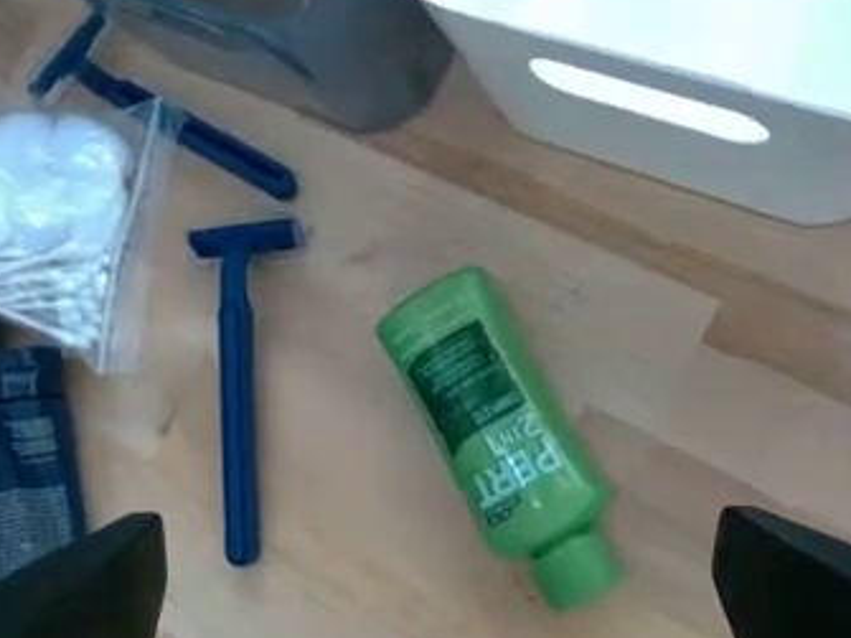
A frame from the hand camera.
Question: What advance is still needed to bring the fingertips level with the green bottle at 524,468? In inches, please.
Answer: About 4.3 in.

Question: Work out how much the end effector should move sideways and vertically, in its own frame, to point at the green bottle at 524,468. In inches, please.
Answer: Right 1.1 in; down 1.5 in.

